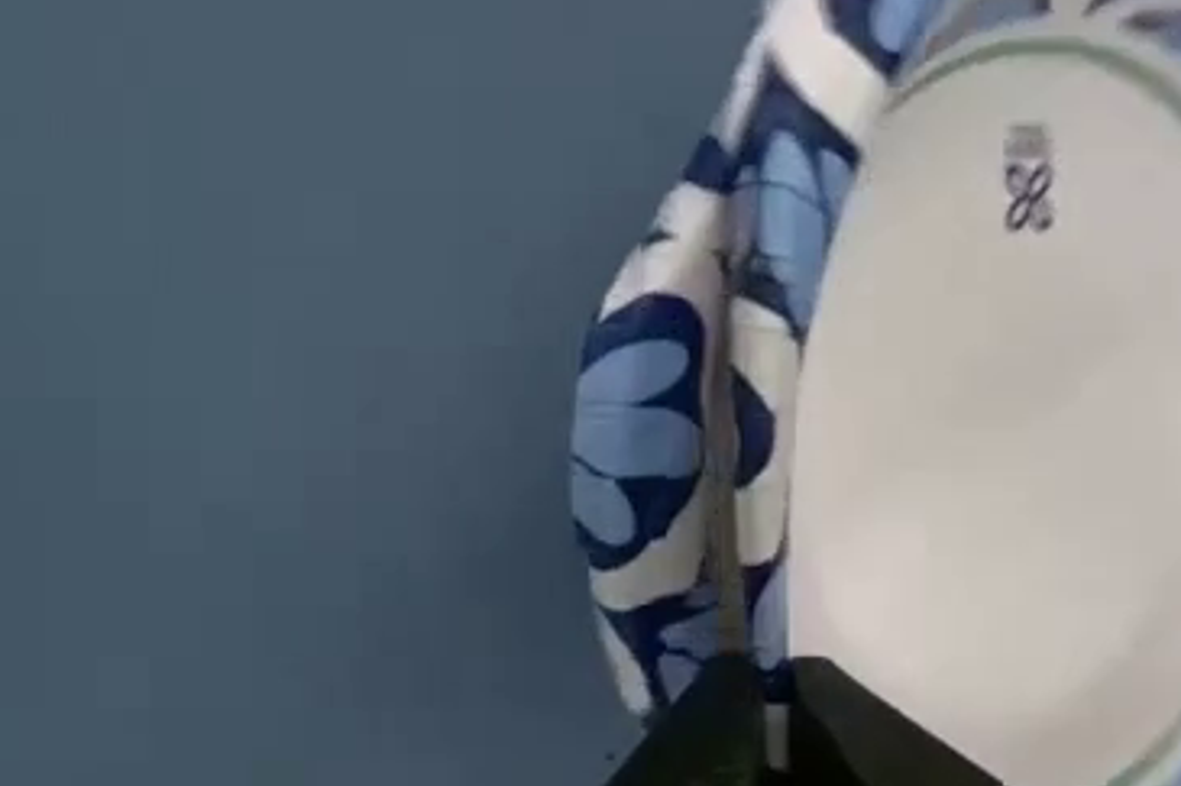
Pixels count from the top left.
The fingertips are four inches off the table.
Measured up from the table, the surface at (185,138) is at zero inches.
